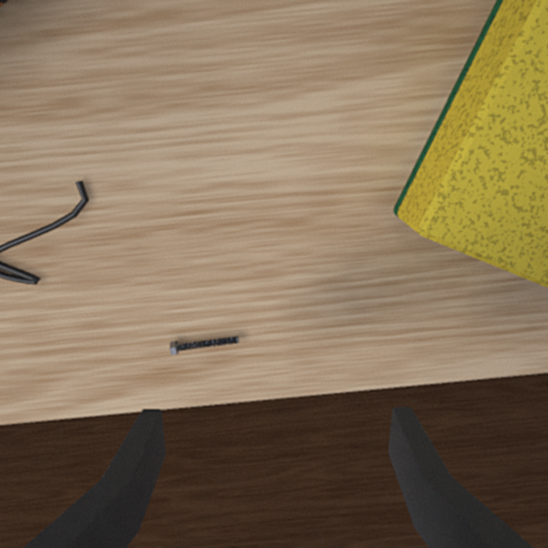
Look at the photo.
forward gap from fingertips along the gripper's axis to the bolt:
2.5 in
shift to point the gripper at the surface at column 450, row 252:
right: 3.1 in, up: 1.7 in
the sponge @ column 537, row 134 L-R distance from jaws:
right: 3.4 in
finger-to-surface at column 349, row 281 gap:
3.2 in
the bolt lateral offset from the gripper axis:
left: 1.4 in
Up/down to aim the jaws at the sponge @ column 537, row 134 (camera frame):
up
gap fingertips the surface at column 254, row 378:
2.9 in
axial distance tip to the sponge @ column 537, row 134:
1.1 in
